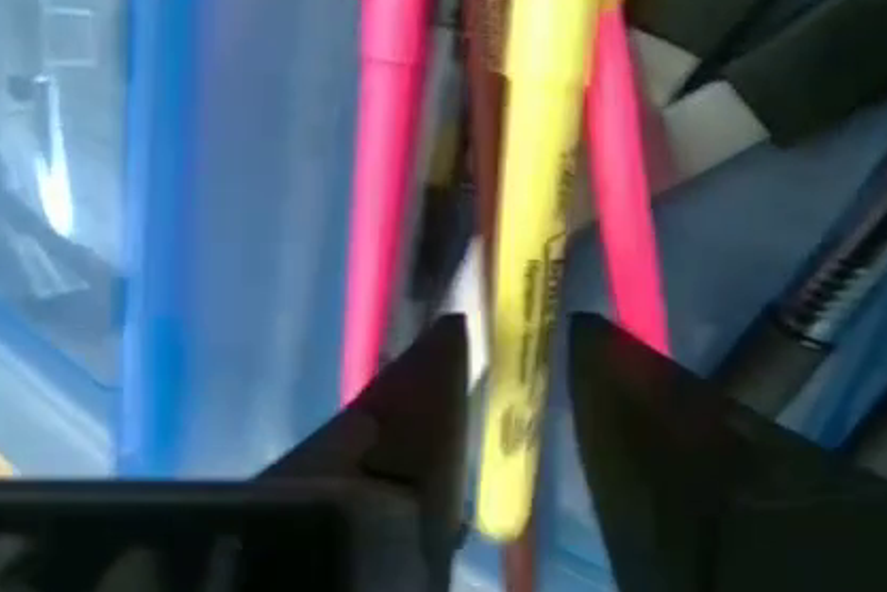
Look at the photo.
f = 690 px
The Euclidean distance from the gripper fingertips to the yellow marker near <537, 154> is 34 mm.
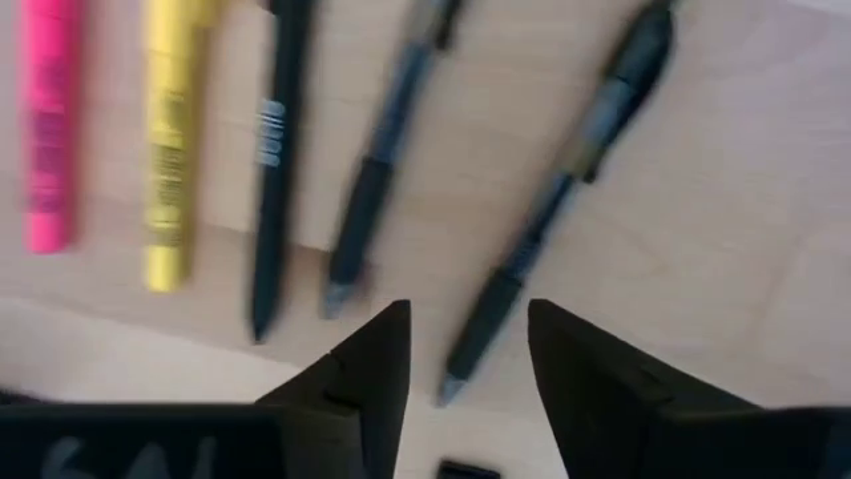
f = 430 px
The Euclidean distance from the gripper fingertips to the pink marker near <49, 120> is 136 mm.
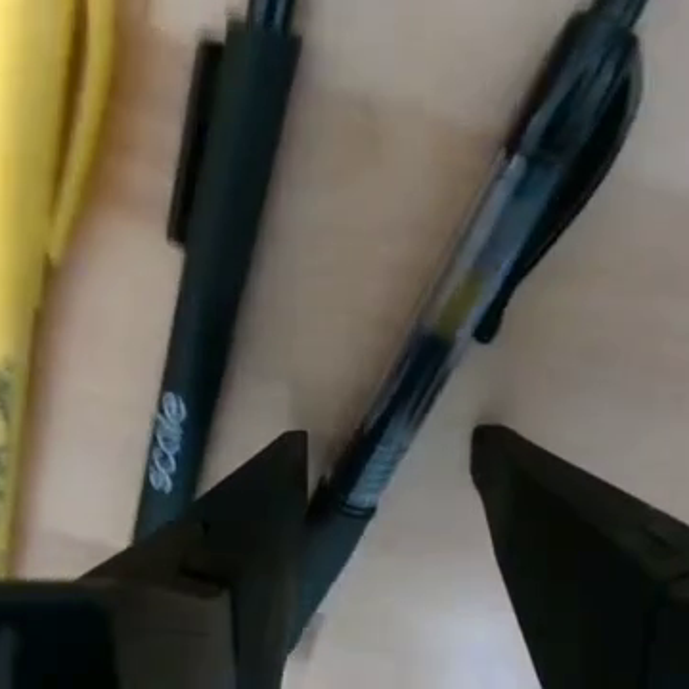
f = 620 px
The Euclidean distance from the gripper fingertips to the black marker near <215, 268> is 45 mm.
